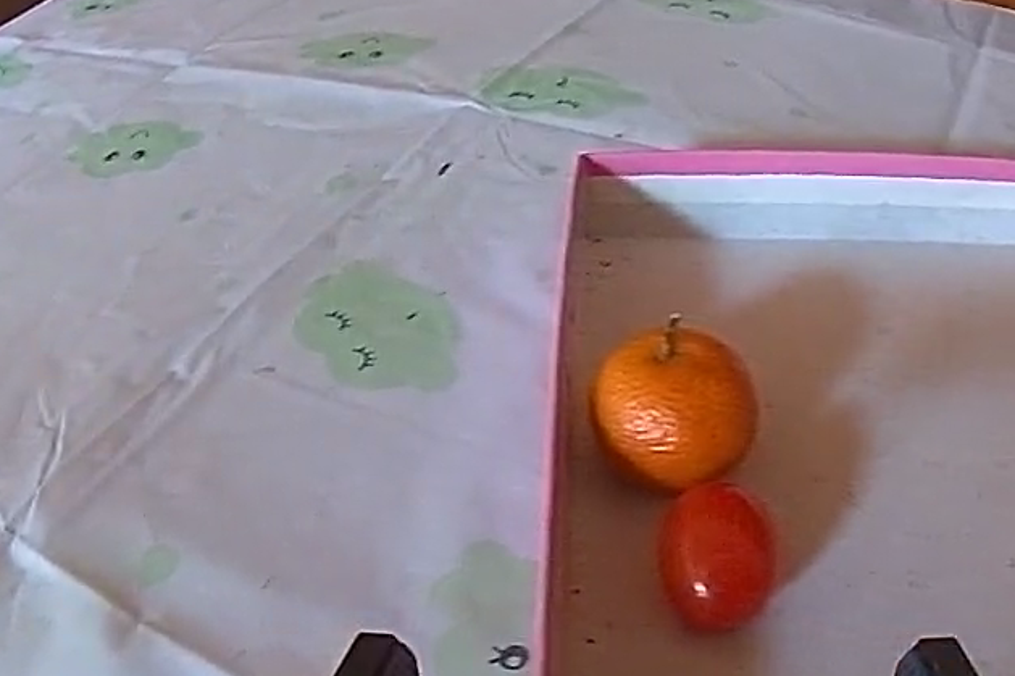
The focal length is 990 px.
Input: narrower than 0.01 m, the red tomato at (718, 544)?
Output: no
